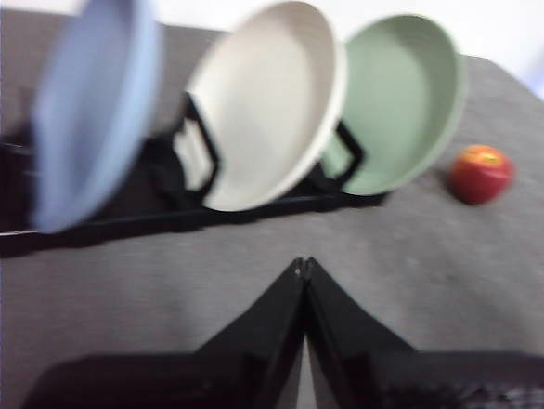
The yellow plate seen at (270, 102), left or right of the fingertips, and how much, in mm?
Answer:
Should be 32mm left.
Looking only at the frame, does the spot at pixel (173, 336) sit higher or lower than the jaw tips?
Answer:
In the frame, the spot at pixel (173, 336) appears lower than the jaw tips.
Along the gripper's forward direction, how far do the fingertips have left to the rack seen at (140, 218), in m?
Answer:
0.210m forward.
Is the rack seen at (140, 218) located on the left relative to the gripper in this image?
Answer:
yes
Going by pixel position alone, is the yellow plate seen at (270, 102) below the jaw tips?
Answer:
No.
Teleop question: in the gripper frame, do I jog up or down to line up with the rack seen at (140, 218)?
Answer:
It's down in the gripper's frame.
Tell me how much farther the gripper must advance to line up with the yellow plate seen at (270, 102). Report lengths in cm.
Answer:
Roughly 29.0cm ahead of the tips.
